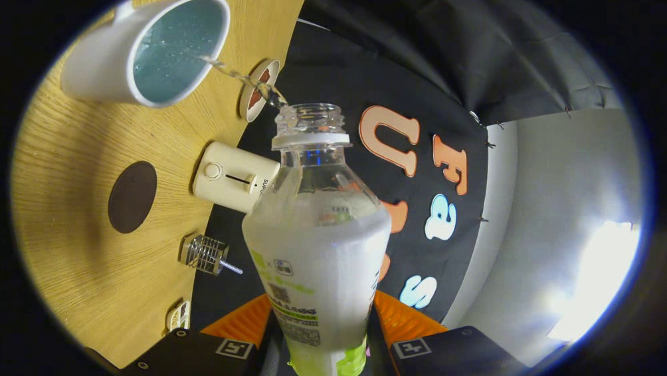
Tell me whether the surface at (148, 219) is closer to the camera than the surface at (208, 264).
yes
Calculate the distance from the surface at (466, 242) to the surface at (208, 264). In centimeters, please.
121.8 cm
Give an estimate of the distance between the surface at (197, 148) and the surface at (355, 81). In centimeters, please.
72.5 cm
What's the distance to the surface at (466, 242) from the camera position, in centimeters?
102.9 cm
Compute the depth of the surface at (355, 81) in camera coordinates. In centimeters, please.
80.1 cm
Is the surface at (462, 242) at a shallower depth than the surface at (197, 148)?
no
How far back from the lens is the surface at (428, 304), in centimeters?
87.9 cm
